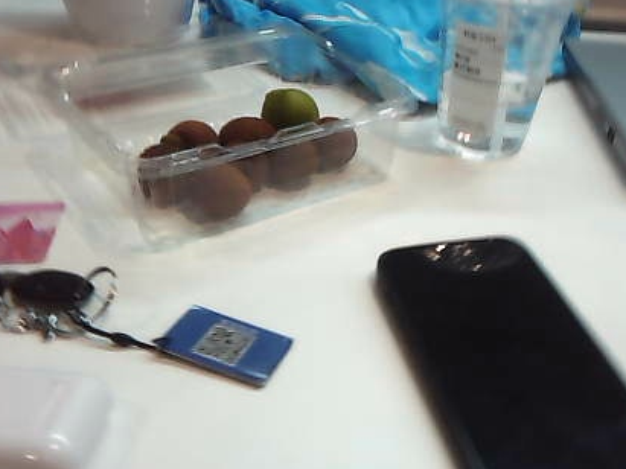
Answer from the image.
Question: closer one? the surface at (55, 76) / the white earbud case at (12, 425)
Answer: The white earbud case at (12, 425) is nearer.

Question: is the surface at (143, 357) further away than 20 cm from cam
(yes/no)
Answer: yes

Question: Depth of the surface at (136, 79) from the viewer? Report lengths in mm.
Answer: It's about 480 mm away.

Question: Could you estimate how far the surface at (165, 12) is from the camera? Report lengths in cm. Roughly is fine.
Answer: Approximately 57 cm.

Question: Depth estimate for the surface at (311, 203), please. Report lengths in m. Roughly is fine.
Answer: It's about 0.39 m away.

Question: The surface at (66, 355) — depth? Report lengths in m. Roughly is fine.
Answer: It's about 0.29 m away.

